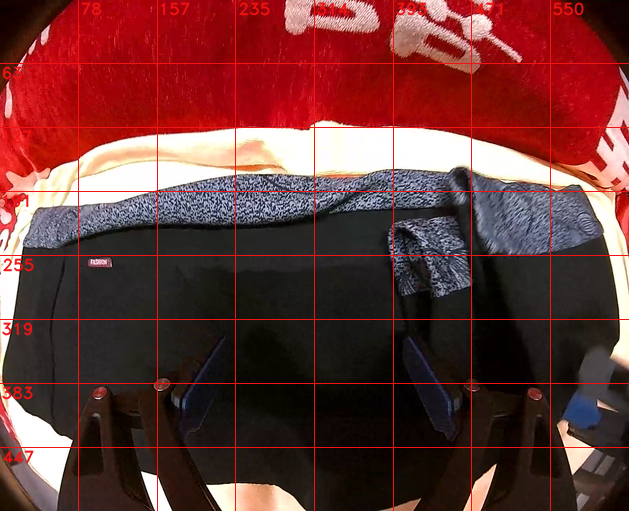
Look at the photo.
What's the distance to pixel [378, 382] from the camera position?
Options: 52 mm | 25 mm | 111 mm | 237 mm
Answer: 111 mm
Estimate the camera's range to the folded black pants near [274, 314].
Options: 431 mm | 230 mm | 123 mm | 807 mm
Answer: 123 mm
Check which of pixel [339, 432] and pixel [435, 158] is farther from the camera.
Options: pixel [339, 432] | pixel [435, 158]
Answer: pixel [435, 158]
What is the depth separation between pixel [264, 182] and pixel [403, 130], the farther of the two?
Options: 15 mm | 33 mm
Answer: 33 mm
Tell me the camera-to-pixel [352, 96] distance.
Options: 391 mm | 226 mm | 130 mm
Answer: 130 mm
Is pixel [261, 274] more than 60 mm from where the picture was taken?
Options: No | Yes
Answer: Yes
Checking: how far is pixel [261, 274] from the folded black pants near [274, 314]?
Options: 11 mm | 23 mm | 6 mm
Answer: 23 mm
